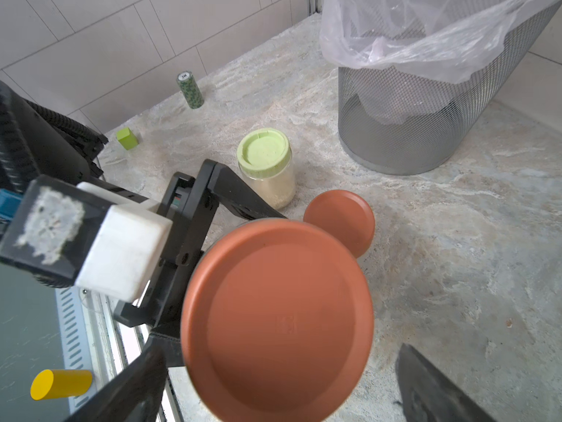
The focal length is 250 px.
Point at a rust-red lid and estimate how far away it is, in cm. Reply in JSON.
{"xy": [278, 323], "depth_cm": 10.4}
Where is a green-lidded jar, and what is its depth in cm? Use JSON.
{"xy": [263, 148], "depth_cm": 38.3}
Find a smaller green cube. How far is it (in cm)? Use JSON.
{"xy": [126, 137], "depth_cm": 57.6}
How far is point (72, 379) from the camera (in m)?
0.329
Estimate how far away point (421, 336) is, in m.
0.319
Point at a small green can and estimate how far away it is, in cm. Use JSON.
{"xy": [185, 79], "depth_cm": 57.3}
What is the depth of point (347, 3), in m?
0.258
